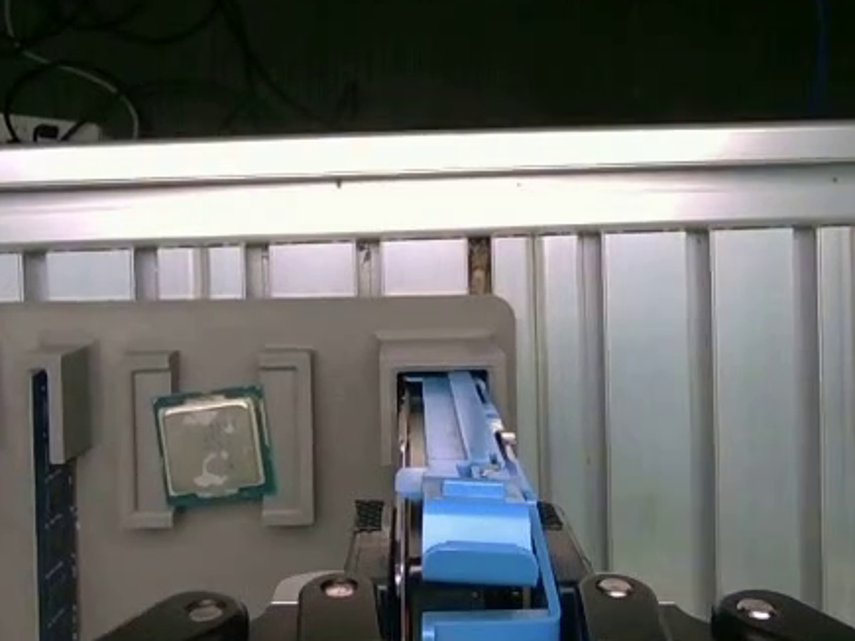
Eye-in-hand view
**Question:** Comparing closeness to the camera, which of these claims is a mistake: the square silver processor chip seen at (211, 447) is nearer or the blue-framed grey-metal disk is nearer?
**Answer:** the square silver processor chip is nearer

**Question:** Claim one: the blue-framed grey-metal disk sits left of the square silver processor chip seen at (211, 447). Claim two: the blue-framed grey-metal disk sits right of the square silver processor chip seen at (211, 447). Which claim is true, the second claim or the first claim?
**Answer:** the second claim

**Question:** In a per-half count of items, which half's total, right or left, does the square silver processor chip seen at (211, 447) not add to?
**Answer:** right

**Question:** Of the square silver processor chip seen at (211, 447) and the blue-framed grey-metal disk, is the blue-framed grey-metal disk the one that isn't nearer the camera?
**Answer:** no

